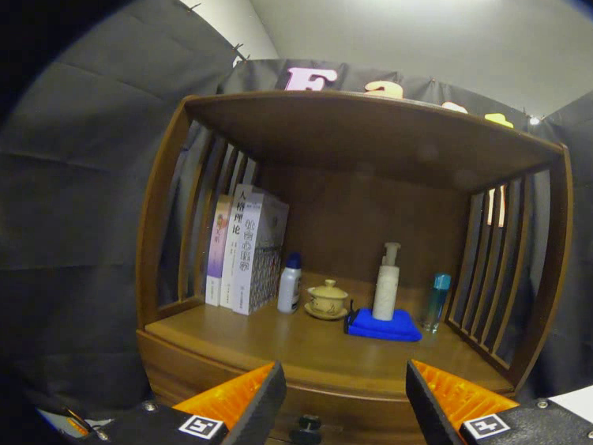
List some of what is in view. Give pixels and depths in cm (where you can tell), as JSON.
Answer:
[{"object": "saucer", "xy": [326, 317], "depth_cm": 46.5}, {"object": "clear blue-capped bottle", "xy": [437, 301]}, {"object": "folded blue cloth", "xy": [383, 326], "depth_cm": 40.5}, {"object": "small white bottle", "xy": [289, 284], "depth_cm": 48.3}, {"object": "dark round knob", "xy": [307, 424], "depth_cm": 21.0}, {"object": "pump bottle", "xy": [386, 284], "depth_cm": 47.7}]

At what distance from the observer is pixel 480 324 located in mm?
343

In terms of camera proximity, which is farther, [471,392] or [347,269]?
[347,269]

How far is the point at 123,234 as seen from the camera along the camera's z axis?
0.797 metres

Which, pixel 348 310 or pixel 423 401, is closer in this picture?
pixel 423 401

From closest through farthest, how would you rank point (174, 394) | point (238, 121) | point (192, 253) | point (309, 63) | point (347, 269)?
point (174, 394) < point (238, 121) < point (192, 253) < point (347, 269) < point (309, 63)

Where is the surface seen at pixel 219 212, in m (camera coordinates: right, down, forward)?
(-0.147, -0.025, 0.481)

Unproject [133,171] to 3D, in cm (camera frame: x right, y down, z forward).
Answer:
(-63.4, -24.2, 82.9)

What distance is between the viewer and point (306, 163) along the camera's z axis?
1.923ft

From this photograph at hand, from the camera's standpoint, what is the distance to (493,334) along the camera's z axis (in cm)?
30.0

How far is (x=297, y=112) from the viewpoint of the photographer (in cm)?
33.0

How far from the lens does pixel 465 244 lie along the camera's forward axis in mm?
498

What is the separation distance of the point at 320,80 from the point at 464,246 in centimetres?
114.2

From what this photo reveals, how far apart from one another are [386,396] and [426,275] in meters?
0.397

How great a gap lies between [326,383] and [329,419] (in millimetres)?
55

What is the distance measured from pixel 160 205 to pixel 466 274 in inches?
24.10

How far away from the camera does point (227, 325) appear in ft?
1.273

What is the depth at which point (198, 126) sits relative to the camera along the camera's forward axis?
3.550 feet
